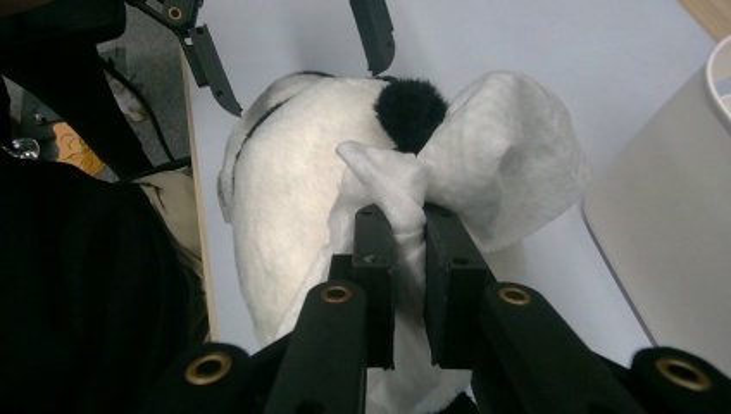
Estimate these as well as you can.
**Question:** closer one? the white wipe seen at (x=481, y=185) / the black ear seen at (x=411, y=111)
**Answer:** white wipe

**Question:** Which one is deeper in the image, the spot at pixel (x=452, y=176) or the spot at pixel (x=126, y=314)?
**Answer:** spot at pixel (x=126, y=314)

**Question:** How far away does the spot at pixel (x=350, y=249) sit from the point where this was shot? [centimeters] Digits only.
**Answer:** 10.0

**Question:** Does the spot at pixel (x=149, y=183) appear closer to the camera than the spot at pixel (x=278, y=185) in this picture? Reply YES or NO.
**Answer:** NO

